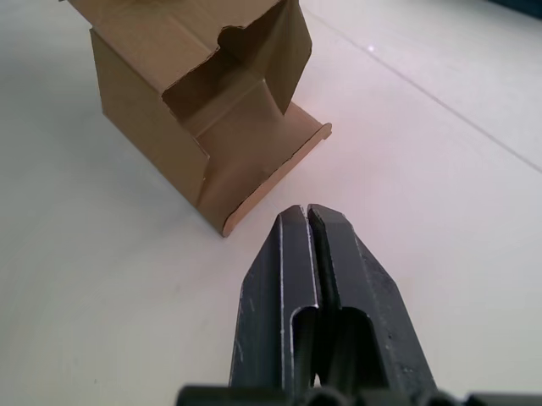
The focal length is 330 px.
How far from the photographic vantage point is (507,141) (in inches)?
11.56

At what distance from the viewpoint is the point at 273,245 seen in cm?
7.3

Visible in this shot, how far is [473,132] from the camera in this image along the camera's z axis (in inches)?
11.66

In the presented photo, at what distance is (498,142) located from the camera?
0.962 feet

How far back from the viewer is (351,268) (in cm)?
6.5

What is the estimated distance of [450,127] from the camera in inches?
11.67

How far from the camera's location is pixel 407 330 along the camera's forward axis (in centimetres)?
5.9

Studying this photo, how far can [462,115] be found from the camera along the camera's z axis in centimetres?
30.7
